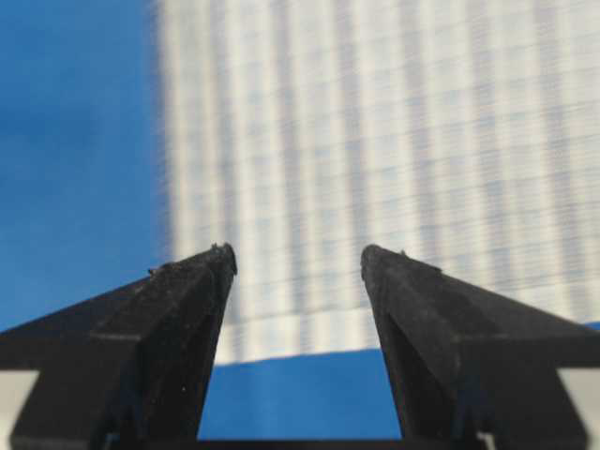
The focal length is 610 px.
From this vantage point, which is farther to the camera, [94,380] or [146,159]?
[146,159]

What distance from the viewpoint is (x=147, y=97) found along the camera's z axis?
269mm

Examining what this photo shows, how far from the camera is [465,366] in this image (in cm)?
8.0

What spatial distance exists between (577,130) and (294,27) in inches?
4.91

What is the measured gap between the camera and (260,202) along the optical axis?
10.25 inches

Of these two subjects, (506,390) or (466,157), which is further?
(466,157)

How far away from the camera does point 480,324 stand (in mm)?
89

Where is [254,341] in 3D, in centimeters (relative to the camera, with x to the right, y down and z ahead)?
(-1.8, 4.6, 25.7)

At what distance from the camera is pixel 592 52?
245 mm

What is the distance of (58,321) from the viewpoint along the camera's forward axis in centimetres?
9.3

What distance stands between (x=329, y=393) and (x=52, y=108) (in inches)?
6.90

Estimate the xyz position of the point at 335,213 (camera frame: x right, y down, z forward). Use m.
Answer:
(0.016, -0.009, 0.256)

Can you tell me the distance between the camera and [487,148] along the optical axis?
249 millimetres

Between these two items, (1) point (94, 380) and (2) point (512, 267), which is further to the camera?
(2) point (512, 267)

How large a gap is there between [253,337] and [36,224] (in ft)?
0.361

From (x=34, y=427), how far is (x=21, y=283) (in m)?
0.223

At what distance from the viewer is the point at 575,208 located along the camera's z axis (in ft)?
0.799

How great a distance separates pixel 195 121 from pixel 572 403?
0.221m

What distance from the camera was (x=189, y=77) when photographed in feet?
0.879

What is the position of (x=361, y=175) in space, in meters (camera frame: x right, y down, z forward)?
(0.027, -0.024, 0.255)

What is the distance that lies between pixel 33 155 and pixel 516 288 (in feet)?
0.710
